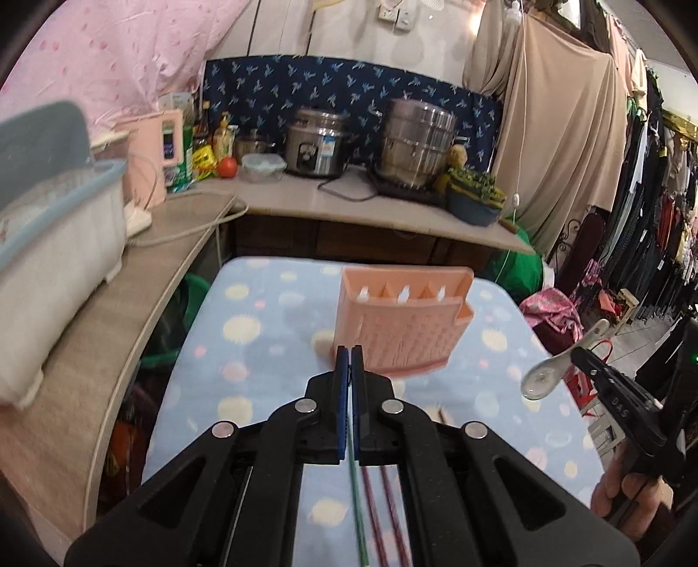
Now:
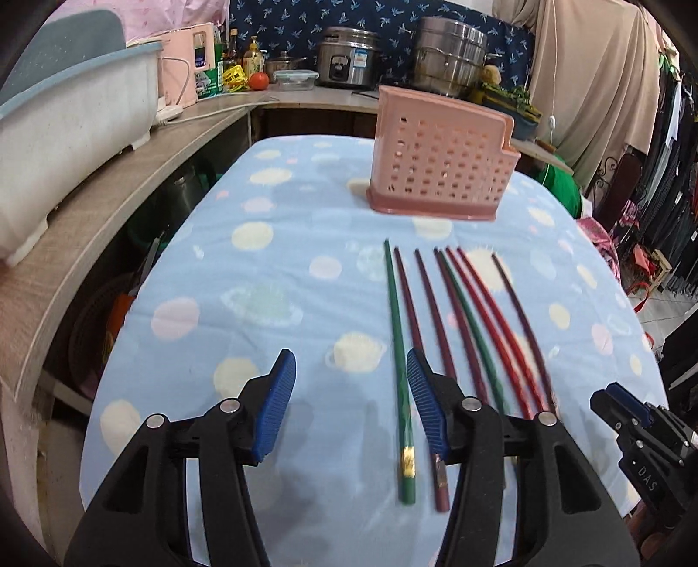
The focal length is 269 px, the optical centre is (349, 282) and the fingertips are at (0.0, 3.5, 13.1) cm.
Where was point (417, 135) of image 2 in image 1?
[375, 328]
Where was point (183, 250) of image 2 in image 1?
[178, 420]
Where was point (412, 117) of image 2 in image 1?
[370, 317]
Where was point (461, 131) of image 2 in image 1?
[416, 318]
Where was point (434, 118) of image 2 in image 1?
[391, 315]
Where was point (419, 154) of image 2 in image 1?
[376, 340]
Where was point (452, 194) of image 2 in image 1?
[406, 361]
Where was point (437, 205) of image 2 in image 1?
[393, 370]
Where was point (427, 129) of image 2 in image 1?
[385, 323]
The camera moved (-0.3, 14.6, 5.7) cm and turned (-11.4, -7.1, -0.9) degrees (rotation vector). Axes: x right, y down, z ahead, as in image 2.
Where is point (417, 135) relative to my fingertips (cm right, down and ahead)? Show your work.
Match in image 1: (375, 328)
Lens distortion: too large to triangulate
Estimated depth ≈ 24.5 cm
Right of the camera ≈ 7.1 cm
Down from the camera ≈ -15.5 cm
Offset = (right, down, depth) - fingertips = (7.1, -15.5, 24.5) - (0.0, 3.5, 13.1) = (7.1, -19.0, 11.4) cm
Would the fingertips close on that exact spot? no
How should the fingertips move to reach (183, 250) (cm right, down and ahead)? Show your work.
Match in image 1: (178, 420)
Lens distortion: too large to triangulate
Estimated depth ≈ 24.5 cm
Right of the camera ≈ -17.8 cm
Down from the camera ≈ -3.5 cm
Offset = (right, down, depth) - fingertips = (-17.8, -3.5, 24.5) - (0.0, 3.5, 13.1) = (-17.8, -7.0, 11.4) cm
Would the fingertips close on that exact spot? no
